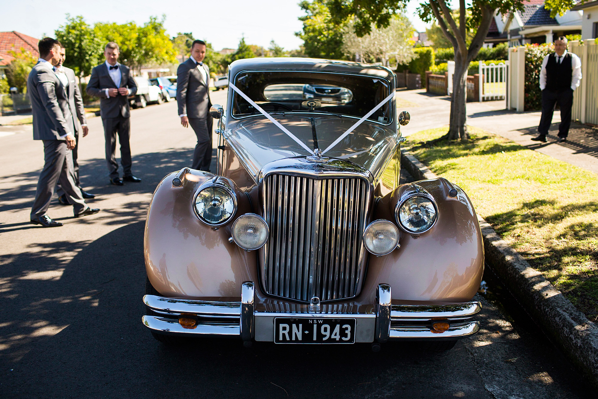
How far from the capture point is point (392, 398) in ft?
8.27

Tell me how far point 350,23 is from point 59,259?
30.1 m

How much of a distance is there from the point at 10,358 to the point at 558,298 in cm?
361

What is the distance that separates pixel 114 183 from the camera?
7.16 m

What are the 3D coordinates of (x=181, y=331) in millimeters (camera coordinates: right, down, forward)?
(-629, 706, 2457)

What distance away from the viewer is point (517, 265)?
375 cm

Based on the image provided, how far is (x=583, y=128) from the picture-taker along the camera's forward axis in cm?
938

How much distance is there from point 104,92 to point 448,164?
5.29 meters

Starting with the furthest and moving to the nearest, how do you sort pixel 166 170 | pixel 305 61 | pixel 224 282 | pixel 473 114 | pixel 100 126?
pixel 100 126 > pixel 473 114 > pixel 166 170 > pixel 305 61 > pixel 224 282

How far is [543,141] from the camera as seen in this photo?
8.39 m

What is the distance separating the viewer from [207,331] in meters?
2.45

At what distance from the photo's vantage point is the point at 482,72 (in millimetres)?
16094

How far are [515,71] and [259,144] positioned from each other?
465 inches

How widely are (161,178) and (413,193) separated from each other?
538 centimetres

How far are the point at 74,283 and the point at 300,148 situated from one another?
88.9 inches

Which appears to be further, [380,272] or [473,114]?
[473,114]

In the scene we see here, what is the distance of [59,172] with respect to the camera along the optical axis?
17.4ft

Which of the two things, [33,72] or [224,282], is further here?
[33,72]

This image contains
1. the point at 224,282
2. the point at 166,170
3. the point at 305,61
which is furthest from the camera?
the point at 166,170

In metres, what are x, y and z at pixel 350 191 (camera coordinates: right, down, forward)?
(0.30, -0.04, 2.63)

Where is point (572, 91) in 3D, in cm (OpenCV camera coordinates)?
(497, -197, 834)

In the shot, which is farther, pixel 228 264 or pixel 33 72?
pixel 33 72

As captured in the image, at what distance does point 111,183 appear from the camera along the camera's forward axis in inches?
285
